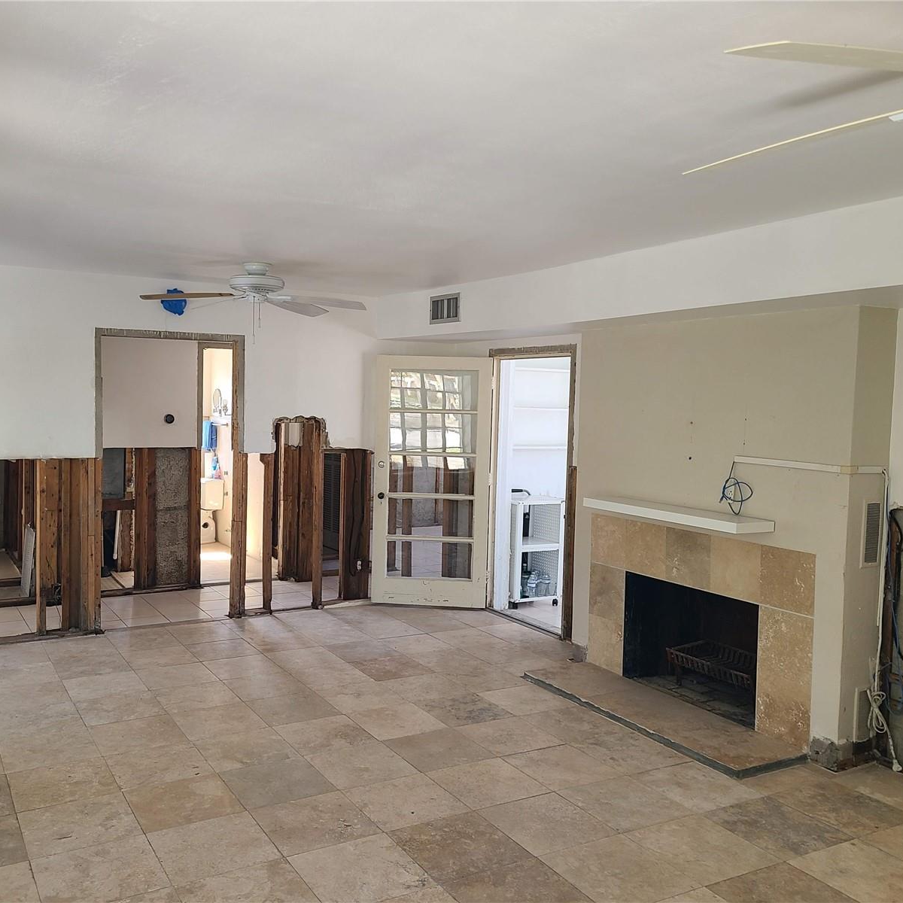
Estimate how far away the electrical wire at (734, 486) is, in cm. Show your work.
Edge pixels: (736, 461), (719, 502)
True size ≈ 23.3 cm
Size in the image = √((736 − 719)² + (502 − 461)²) = 44 px
Focal length ≈ 900 px
Distance from the camera = focal length × true size / size in the image = 900 × 23.3 / 44 = 476.6 cm
